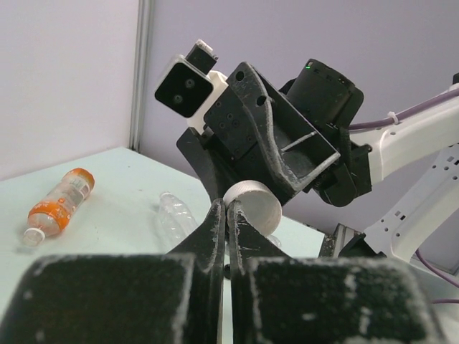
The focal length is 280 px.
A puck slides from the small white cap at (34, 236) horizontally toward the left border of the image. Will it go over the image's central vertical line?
no
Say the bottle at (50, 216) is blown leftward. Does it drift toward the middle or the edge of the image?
the edge
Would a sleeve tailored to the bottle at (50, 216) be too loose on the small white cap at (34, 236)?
yes
